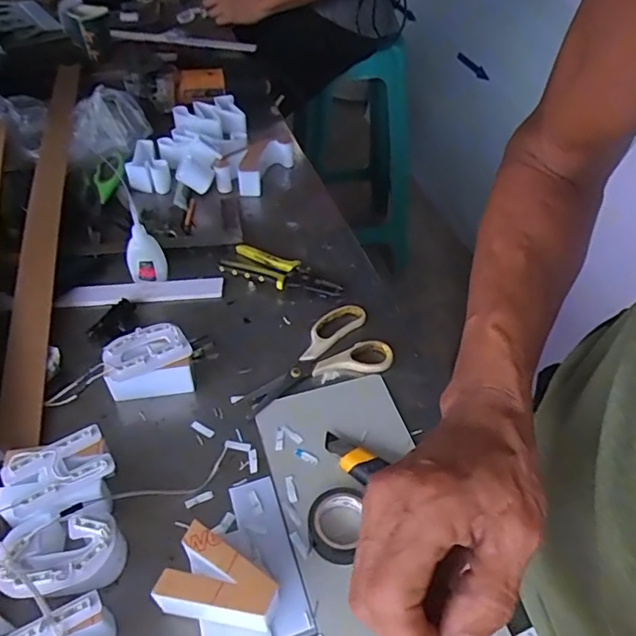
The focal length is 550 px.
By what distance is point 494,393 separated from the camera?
0.29m

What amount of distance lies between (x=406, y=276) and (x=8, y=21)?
1.23 meters

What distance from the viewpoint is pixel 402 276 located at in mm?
1758

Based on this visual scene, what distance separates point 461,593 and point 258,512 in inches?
11.00

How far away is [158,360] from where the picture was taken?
551mm

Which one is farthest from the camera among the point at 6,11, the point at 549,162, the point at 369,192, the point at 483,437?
the point at 369,192

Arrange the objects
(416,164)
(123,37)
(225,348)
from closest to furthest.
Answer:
(225,348) → (123,37) → (416,164)

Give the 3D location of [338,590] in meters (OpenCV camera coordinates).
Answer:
(0.016, 0.216, 0.438)

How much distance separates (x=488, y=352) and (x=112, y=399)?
40.3 centimetres

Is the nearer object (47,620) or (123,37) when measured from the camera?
(47,620)

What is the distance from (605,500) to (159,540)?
1.164 feet

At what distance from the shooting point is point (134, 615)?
43.2cm

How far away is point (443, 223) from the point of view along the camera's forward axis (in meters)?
1.81

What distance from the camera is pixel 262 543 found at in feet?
1.53

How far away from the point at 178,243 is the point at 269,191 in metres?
0.20

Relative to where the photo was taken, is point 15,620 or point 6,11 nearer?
point 15,620

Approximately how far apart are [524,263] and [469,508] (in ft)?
0.58

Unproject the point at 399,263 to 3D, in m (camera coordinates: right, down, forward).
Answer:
(0.258, -0.173, 1.739)

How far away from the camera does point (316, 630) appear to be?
420mm

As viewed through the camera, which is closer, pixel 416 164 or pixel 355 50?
pixel 355 50

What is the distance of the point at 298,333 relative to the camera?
2.087 feet

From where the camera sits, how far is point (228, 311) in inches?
26.12

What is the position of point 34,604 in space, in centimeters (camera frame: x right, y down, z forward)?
(-20.3, 20.5, 39.5)
